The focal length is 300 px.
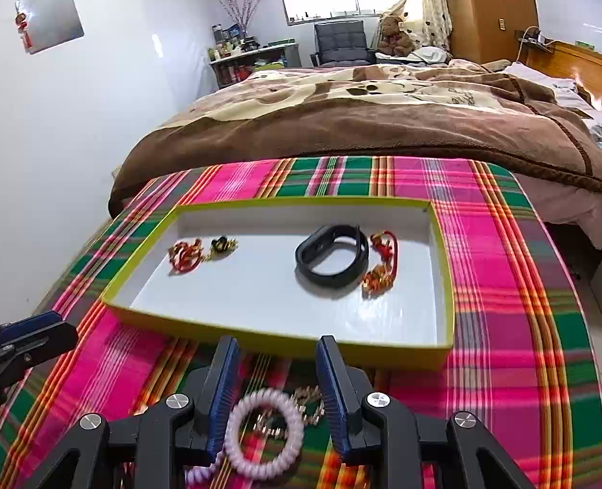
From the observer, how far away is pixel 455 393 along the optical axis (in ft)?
0.491

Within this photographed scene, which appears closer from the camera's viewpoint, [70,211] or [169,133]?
[169,133]

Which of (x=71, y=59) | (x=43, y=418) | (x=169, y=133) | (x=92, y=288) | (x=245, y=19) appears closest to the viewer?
(x=43, y=418)

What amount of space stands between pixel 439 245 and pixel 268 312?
0.476 feet

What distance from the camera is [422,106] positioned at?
78.1 centimetres

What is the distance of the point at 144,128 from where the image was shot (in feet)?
5.391

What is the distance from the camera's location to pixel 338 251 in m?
0.265

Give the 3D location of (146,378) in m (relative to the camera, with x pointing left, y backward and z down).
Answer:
(0.120, -0.189, 0.103)

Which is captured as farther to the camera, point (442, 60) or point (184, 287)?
point (442, 60)

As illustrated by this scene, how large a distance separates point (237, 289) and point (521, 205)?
0.335 m

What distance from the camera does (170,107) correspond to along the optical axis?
6.151 feet

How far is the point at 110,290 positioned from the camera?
22.9 cm

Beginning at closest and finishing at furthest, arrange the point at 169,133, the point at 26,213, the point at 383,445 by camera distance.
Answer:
the point at 383,445 < the point at 169,133 < the point at 26,213

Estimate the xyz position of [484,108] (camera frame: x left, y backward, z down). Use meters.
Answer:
(-0.627, -0.781, -0.471)

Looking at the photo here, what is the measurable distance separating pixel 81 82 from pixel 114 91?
0.862ft

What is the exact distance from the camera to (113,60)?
1.284 metres

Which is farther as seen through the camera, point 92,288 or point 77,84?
point 77,84

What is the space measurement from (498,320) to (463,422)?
0.155 meters

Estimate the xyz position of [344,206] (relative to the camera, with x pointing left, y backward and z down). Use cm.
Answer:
(-4.2, -27.8, -3.7)

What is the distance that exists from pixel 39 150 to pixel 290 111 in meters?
1.235

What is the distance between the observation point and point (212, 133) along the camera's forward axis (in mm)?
809

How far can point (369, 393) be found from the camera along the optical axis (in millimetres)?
82

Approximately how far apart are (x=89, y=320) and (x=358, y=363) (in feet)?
0.881
